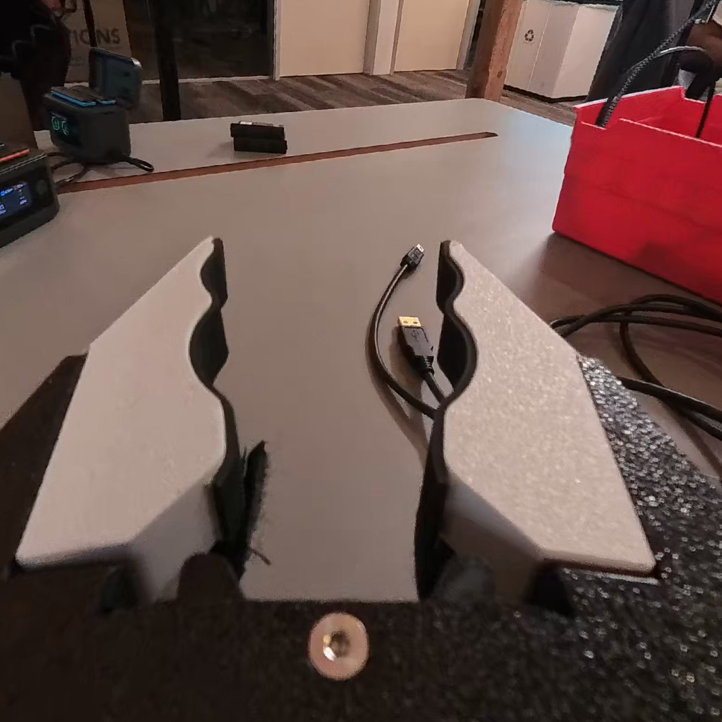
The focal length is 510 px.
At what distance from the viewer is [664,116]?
482 mm

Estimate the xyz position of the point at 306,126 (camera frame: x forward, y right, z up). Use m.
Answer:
(0.600, -0.072, 0.299)

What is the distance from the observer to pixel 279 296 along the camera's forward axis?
1.035ft

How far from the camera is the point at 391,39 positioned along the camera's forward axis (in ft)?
13.775

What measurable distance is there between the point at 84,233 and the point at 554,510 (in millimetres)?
372

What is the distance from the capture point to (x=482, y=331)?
100mm

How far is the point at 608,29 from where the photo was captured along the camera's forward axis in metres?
3.909

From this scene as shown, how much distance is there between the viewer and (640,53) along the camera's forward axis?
1779 mm

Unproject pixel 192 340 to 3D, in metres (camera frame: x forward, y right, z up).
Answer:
(0.094, -0.032, 0.005)

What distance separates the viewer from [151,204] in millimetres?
393

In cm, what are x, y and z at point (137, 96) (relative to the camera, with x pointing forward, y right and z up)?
(43.7, -21.3, 25.2)

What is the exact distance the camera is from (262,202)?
0.419 metres

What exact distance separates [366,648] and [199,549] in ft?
0.099

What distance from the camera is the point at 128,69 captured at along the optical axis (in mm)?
426
